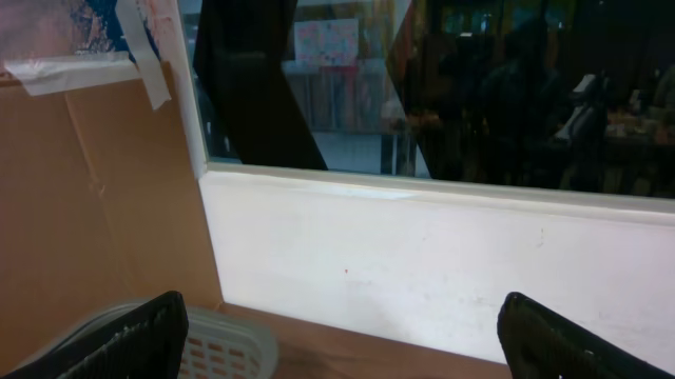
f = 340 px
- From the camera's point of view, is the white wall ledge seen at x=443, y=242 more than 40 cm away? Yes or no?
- yes
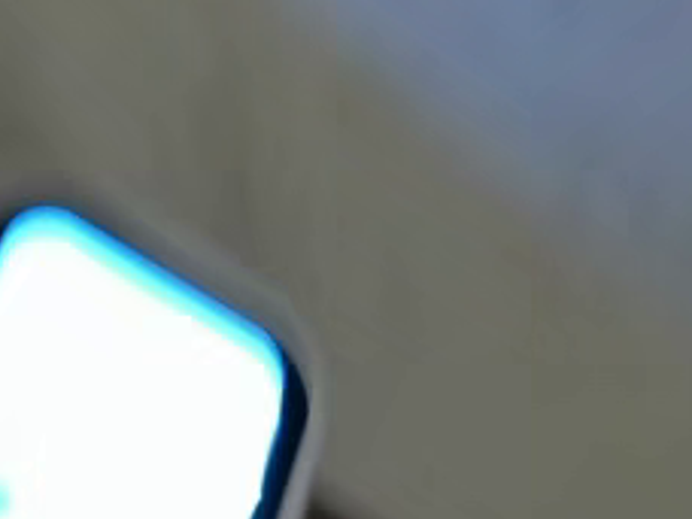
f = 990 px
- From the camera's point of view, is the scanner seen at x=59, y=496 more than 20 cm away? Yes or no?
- no
